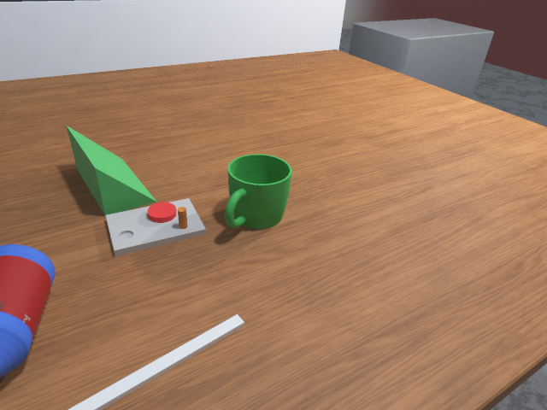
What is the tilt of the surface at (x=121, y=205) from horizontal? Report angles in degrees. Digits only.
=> 90
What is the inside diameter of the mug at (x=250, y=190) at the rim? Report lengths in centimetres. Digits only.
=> 7.2
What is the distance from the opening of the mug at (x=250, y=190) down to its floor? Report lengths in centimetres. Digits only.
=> 6.4
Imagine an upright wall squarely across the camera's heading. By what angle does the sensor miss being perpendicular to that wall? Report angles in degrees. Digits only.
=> 56
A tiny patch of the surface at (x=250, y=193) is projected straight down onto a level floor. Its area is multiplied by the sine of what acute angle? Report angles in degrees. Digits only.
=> 2
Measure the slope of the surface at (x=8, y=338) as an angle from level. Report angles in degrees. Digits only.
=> 65
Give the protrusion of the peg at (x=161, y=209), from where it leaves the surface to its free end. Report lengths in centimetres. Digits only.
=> 0.7
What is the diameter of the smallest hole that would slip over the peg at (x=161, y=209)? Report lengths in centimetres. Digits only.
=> 3.4
